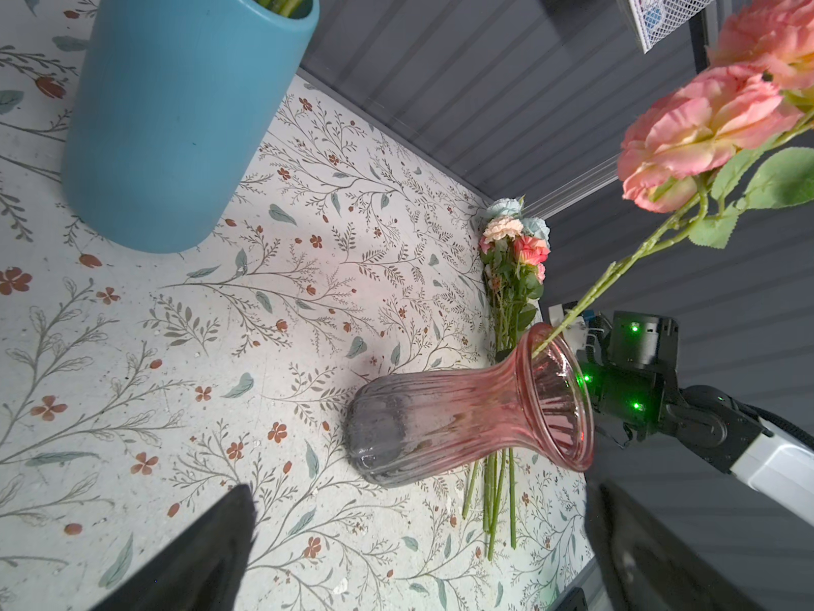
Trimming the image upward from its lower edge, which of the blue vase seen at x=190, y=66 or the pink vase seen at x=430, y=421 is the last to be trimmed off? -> the blue vase
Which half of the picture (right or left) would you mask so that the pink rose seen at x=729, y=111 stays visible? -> left
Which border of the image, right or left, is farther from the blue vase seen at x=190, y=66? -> right
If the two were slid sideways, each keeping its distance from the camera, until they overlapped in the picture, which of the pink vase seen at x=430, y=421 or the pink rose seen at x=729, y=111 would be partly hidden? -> the pink vase
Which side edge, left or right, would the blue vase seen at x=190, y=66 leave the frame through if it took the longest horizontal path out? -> right
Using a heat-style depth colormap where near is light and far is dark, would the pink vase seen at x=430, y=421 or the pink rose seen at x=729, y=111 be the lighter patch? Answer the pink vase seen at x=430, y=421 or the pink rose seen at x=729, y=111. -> the pink rose
